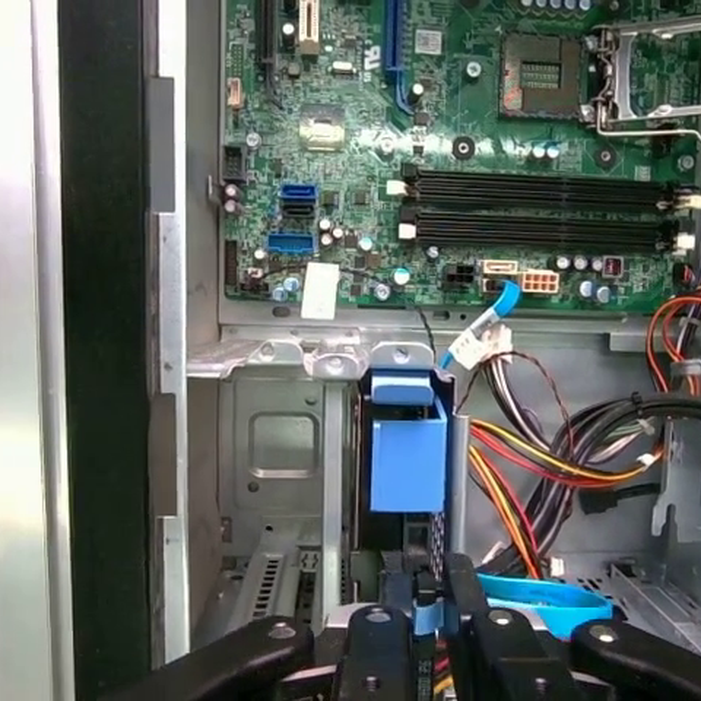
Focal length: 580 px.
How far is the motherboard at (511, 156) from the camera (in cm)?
30.4
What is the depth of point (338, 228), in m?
0.285
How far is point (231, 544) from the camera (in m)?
0.321
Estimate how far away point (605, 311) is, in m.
0.317
